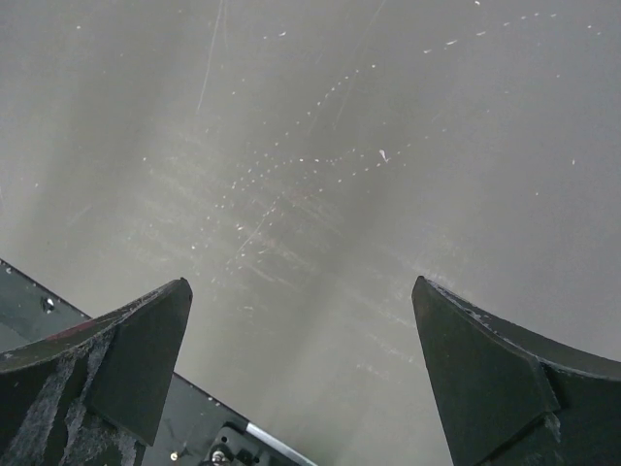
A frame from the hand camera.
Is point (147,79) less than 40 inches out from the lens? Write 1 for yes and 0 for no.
1
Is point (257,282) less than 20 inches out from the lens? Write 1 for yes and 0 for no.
1
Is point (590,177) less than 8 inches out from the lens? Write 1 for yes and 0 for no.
0
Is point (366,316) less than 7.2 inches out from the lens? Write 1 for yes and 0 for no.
0
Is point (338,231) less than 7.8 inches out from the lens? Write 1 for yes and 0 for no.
0
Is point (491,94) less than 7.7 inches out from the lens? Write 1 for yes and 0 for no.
0
